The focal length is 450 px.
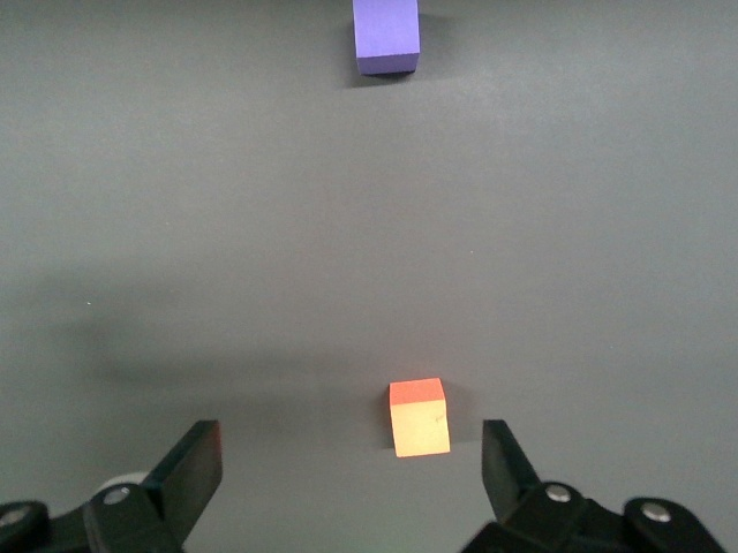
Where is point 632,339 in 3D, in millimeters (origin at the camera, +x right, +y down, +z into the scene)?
(308, 72, 523)

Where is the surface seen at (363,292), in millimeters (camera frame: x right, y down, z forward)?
(-10, 16, 525)

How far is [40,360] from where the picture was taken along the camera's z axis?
552 millimetres

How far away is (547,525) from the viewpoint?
94 mm

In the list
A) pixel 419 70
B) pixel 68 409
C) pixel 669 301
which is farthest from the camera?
pixel 68 409

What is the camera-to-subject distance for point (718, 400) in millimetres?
532

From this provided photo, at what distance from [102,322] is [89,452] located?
0.582 feet

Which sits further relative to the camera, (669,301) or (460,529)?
(460,529)

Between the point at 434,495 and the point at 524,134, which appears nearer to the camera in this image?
the point at 524,134

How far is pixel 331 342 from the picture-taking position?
0.536m

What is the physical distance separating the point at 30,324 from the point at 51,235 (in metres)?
0.116

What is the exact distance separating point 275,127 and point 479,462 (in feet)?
1.544

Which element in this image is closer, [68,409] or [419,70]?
[419,70]

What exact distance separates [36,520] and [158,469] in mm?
27

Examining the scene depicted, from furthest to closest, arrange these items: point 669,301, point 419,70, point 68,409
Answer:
1. point 68,409
2. point 669,301
3. point 419,70

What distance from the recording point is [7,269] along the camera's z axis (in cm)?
53.4

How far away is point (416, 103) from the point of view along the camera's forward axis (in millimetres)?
489

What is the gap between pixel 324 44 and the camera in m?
0.482

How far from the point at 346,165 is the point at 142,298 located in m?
0.293

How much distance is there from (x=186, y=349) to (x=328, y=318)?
7.08 inches

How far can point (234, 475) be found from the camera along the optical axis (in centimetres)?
56.9

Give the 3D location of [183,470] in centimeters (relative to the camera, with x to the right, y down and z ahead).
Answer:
(-5.2, 5.4, 12.3)

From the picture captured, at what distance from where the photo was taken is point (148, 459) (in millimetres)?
570
